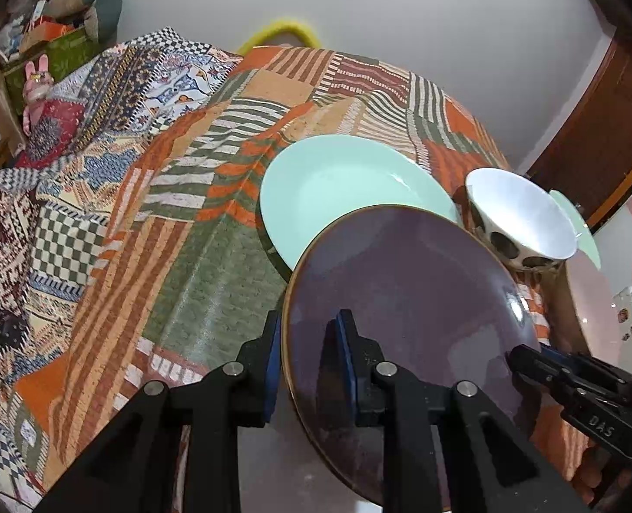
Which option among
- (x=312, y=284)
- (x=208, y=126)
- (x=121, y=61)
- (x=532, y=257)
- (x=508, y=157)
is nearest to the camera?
(x=312, y=284)

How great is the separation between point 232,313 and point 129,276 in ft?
0.370

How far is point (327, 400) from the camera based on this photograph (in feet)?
0.347

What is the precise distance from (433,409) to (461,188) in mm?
269

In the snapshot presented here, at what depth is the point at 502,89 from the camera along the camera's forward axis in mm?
1190

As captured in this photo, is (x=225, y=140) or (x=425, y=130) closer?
(x=225, y=140)

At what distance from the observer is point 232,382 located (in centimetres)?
7.3

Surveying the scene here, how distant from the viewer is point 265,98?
0.379m

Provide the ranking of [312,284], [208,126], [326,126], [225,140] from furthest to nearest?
[208,126], [326,126], [225,140], [312,284]

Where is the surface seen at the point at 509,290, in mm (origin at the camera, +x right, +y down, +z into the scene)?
(162, 29, 179)

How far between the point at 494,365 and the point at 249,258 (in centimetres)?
18.9

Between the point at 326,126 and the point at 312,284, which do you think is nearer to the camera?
the point at 312,284

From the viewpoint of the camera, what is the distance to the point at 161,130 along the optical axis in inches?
14.66

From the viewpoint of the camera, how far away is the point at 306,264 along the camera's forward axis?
135mm

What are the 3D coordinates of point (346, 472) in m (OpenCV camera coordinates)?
(0.013, 0.091, 0.085)

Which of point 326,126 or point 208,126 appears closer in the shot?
point 326,126

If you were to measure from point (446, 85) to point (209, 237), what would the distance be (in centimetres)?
169.7

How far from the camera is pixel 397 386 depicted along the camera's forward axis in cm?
7.2

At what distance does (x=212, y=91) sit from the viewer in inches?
17.65

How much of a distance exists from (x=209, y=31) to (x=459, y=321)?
1463mm

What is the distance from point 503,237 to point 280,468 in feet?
0.765

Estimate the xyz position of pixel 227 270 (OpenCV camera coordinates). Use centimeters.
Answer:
(-5.7, 0.9, 16.5)

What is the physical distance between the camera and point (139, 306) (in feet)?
0.544
